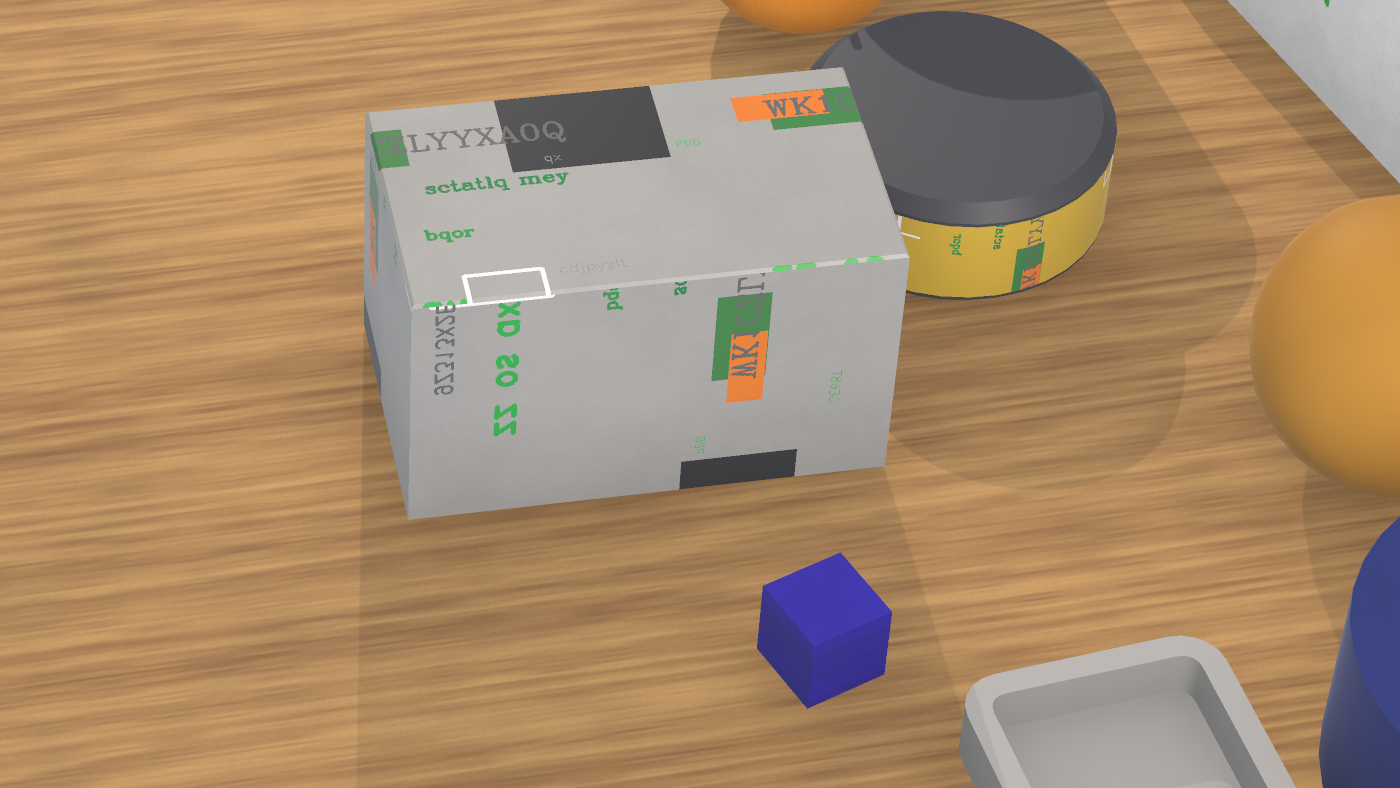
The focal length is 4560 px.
The block located at (824, 630) appears at a camera distance of 109.0 centimetres.
The Euclidean distance from the block located at (824, 630) to the can located at (981, 148) measures 16.8 centimetres.
The image puts the point at (641, 663) at a depth of 111.0 centimetres.
The can located at (981, 148) sits 119.8 centimetres from the camera.
In this image, the depth of the box located at (630, 291) is roughly 109.8 centimetres.
The point at (836, 22) sits 126.1 centimetres from the camera.
The range from the camera to the point at (1015, 454) is 116.8 centimetres.
